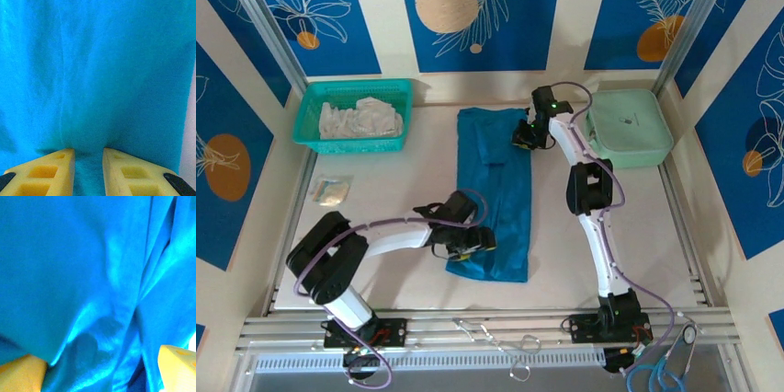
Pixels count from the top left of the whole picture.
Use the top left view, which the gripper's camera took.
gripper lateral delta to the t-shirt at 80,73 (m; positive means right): -0.005
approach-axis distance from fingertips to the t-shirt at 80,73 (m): 0.013
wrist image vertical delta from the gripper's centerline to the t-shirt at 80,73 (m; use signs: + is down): -0.046
